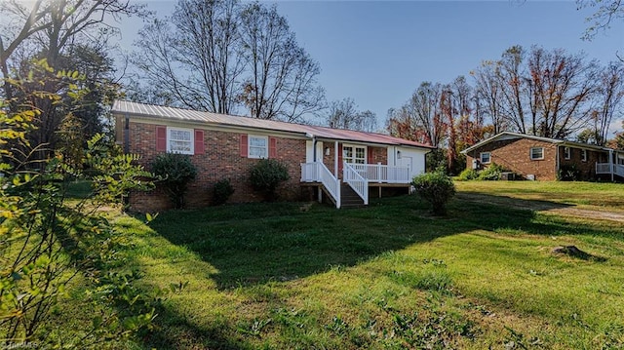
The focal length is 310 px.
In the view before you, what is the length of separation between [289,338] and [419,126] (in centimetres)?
3641

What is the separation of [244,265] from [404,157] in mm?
15370

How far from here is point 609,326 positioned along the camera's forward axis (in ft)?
11.3

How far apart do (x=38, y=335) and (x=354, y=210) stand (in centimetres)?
1024

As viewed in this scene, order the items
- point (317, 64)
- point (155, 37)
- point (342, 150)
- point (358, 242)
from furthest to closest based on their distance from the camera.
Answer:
point (317, 64) > point (155, 37) > point (342, 150) > point (358, 242)

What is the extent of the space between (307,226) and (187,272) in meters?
4.34

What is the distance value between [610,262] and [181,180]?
11.6 metres

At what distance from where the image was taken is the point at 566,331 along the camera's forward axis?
132 inches

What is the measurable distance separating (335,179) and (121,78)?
16.5m

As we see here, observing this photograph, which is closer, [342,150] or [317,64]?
[342,150]

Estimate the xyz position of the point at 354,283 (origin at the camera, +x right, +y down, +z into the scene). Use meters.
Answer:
(0.64, 1.64, 4.76)

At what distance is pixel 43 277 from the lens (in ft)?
5.50

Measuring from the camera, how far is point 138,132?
11.3 meters

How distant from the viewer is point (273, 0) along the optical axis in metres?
25.5

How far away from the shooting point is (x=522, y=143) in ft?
83.1

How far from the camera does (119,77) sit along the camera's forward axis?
20422 mm

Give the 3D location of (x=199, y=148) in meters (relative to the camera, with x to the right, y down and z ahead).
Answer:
(-4.48, -1.05, 12.52)

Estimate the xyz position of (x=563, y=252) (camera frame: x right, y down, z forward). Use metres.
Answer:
(4.89, 1.52, 6.12)

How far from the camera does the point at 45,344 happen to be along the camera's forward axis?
238 centimetres

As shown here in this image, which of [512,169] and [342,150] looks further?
[512,169]

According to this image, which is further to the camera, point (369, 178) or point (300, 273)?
point (369, 178)

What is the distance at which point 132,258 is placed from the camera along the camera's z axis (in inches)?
235

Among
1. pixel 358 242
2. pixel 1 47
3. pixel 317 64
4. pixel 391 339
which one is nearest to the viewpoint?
pixel 391 339
